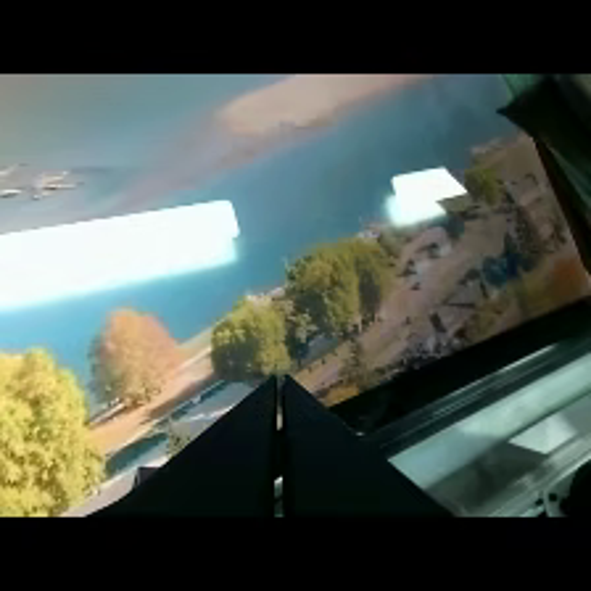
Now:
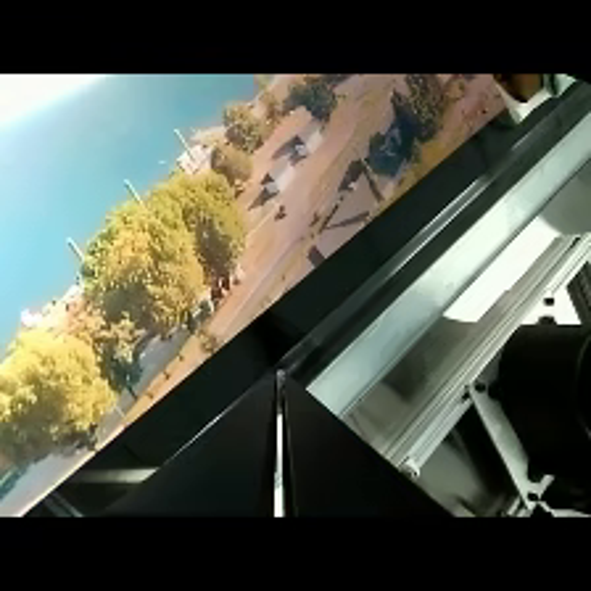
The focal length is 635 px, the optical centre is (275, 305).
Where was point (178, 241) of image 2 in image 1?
[348, 278]
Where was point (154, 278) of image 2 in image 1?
[329, 294]
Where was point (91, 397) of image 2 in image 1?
[275, 354]
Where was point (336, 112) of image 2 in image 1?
[463, 236]
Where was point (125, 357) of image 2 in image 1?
[300, 338]
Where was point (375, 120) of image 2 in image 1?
[490, 248]
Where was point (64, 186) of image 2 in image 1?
[291, 221]
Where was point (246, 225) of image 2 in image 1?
[393, 285]
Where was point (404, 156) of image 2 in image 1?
[508, 277]
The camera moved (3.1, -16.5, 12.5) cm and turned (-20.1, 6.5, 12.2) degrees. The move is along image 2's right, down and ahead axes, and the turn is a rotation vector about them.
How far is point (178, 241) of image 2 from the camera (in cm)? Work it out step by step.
Same point in image 1: (348, 278)
Lens distortion: small
With the camera's turn undone = (348, 278) rotated by (20.1, -6.5, -12.2) degrees = (245, 35)
Disparity in y = 35 − 241 = -206 px
Pixels from centre = 35 − 305 = -270 px
Depth = (focal length × move down − pixels from centre × move ahead) / disparity = (635 × (-16.5) − (-270) × 12.5) / (-206) = (-10477.5 − (-3375)) / (-206) = -7102.5 / (-206) = 34.5 cm
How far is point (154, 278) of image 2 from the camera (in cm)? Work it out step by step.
Same point in image 1: (329, 294)
Lens distortion: small
With the camera's turn undone = (329, 294) rotated by (20.1, -6.5, -12.2) degrees = (229, 58)
Disparity in y = 58 − 278 = -220 px
Pixels from centre = 58 − 305 = -247 px
Depth = (focal length × move down − pixels from centre × move ahead) / disparity = (635 × (-16.5) − (-247) × 12.5) / (-220) = (-10477.5 − (-3087.5)) / (-220) = -7390 / (-220) = 33.6 cm
